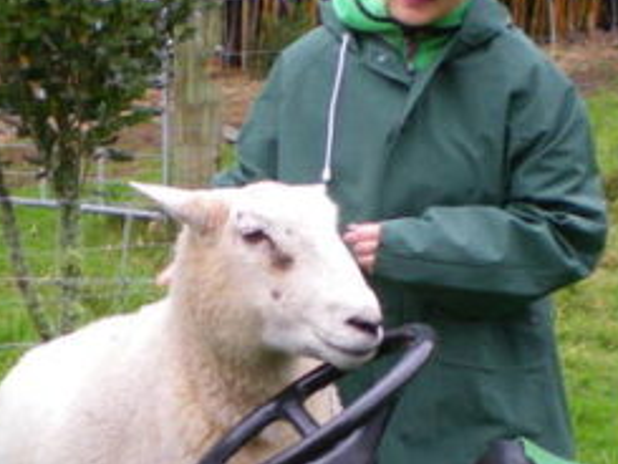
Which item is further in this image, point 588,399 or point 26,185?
point 26,185

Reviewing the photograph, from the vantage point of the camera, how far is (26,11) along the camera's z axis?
3.99 m

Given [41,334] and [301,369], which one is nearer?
[301,369]

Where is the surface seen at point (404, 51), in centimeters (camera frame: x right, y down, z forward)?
(19, -37, 318)

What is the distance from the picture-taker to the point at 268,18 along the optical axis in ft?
49.4

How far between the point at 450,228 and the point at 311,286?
1.15ft

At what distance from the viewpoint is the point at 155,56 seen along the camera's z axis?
429 cm

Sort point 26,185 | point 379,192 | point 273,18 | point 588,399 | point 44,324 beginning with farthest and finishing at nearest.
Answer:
point 273,18, point 26,185, point 588,399, point 44,324, point 379,192

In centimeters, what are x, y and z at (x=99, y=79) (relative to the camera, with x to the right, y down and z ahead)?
(-57, -41, 418)

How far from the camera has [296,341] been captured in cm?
280

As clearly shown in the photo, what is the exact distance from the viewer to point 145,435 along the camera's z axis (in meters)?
3.11

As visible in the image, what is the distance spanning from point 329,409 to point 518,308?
1.43 feet

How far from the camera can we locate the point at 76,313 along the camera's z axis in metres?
5.03

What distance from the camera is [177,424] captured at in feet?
10.1

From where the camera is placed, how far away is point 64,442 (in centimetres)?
322

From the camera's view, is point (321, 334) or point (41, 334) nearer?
point (321, 334)

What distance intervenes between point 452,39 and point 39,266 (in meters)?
3.56

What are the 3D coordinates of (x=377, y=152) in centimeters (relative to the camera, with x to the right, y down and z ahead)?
(14, -16, 319)

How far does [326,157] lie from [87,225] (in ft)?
16.9

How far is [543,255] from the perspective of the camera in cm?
304

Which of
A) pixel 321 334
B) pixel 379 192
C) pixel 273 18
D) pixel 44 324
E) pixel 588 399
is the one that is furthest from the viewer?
pixel 273 18

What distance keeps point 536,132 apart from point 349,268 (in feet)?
1.93

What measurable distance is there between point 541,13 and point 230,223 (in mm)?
18896
